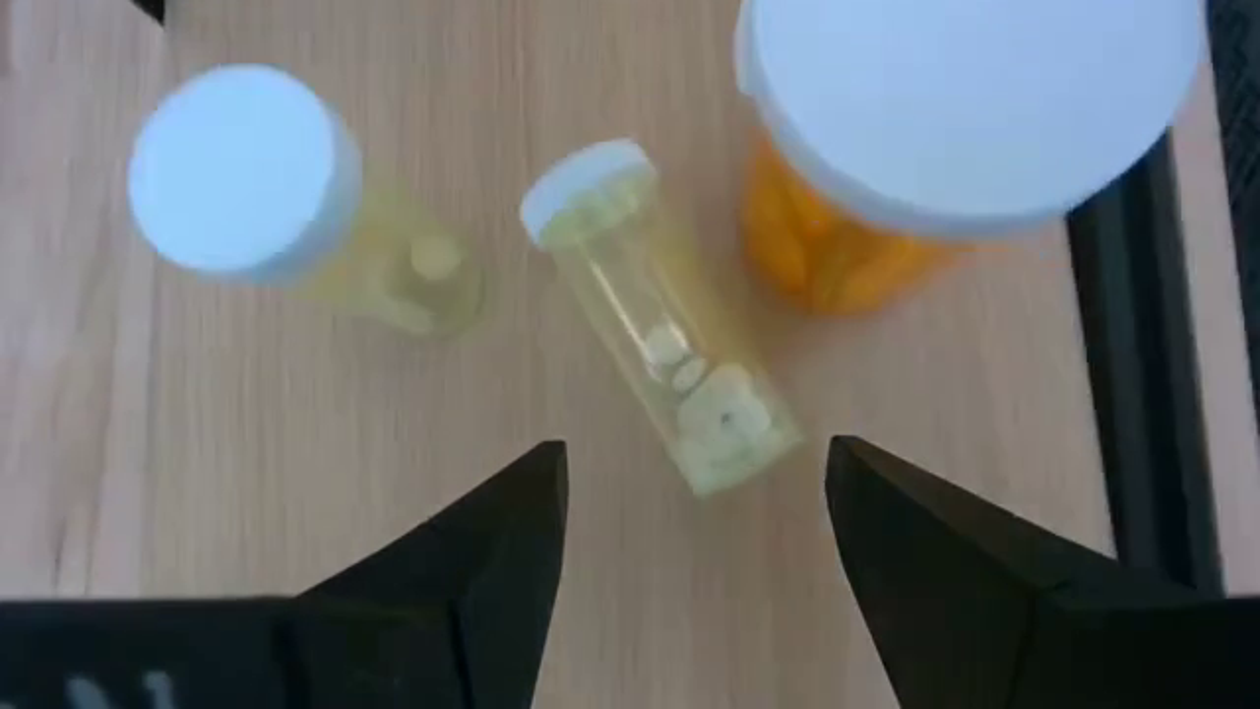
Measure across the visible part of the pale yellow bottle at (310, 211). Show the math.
Physical size ~ 2.3 cm
Opposite edges: (290, 286), (337, 115)
Size in the image = sqrt((337 - 290)**2 + (286 - 115)**2) = 177 px
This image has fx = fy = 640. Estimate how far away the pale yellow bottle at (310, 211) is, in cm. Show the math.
Depth = focal length * physical size / size in the image = 640 * 2.3 / 177 = 8.3 cm
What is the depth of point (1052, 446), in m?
0.164
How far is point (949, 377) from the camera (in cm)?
16.9
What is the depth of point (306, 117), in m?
0.078
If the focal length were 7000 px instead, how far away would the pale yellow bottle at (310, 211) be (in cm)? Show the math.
Depth = focal length * physical size / size in the image = 7000 * 2.3 / 177 = 91.0 cm
